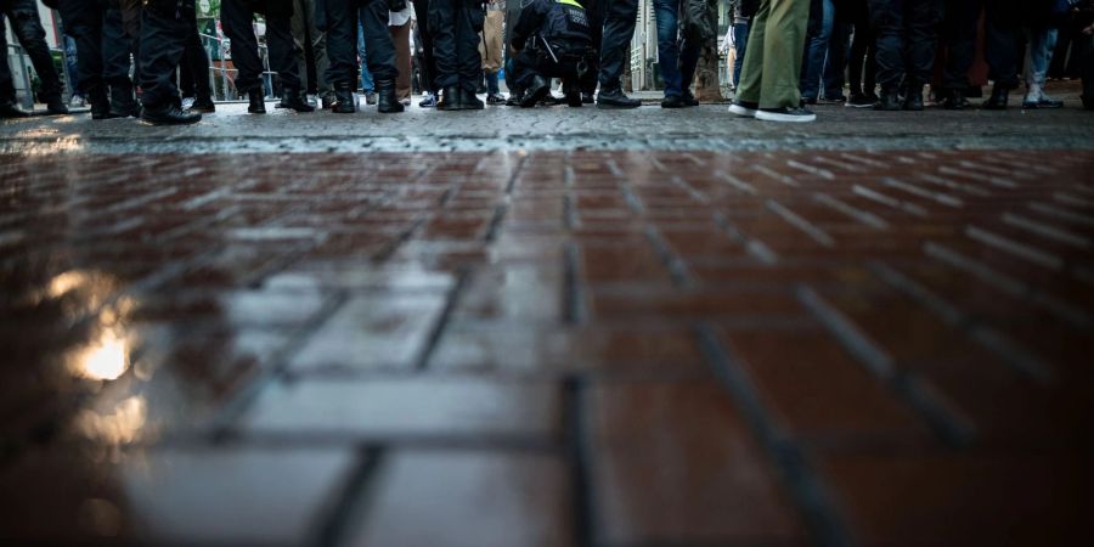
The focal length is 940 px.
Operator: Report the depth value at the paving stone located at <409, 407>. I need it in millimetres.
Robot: approximately 607 mm
